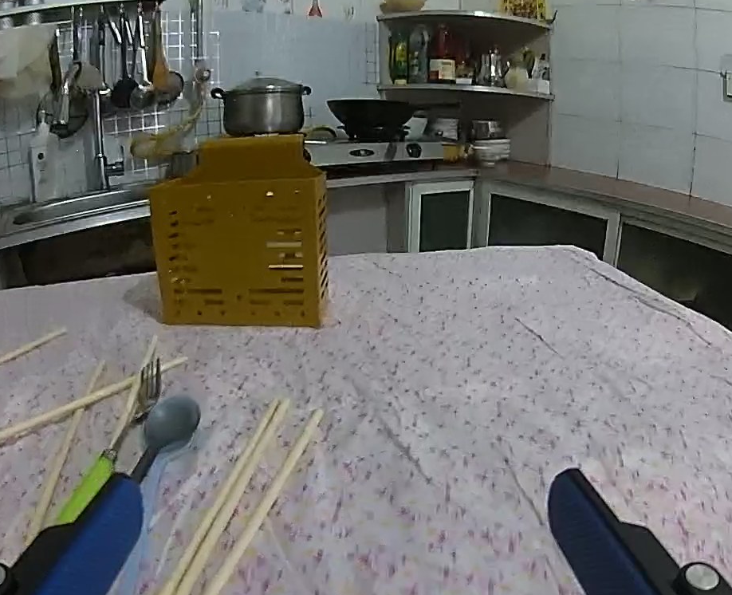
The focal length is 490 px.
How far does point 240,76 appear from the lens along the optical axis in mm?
1605

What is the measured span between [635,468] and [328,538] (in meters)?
0.176

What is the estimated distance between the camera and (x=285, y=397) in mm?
320

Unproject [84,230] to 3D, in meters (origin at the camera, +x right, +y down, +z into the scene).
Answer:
(-0.641, -0.164, 0.992)

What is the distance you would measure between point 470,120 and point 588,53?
649mm

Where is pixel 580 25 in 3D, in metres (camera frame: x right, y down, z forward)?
(0.898, -1.143, 1.684)

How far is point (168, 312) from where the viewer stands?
433 mm

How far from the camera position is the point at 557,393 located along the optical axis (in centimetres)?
31.7

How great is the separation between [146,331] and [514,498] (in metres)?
0.346

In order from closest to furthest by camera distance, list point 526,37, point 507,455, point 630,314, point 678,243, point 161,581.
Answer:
point 161,581 → point 507,455 → point 630,314 → point 678,243 → point 526,37

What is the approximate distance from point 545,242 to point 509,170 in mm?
382

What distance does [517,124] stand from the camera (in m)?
2.074

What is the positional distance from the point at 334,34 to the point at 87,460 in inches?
75.85

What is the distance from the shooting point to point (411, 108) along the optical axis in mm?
1539

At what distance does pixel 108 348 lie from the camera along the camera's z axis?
375 millimetres

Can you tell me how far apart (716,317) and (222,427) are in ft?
4.488

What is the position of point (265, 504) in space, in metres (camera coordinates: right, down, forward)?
(-0.049, 0.102, 0.224)

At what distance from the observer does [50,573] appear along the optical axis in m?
0.060

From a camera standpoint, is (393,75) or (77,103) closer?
(77,103)

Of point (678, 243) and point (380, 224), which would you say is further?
point (380, 224)

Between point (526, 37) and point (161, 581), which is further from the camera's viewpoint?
point (526, 37)

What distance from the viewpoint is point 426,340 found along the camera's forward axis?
398 mm

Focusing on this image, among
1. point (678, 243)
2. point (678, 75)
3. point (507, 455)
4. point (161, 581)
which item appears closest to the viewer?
point (161, 581)
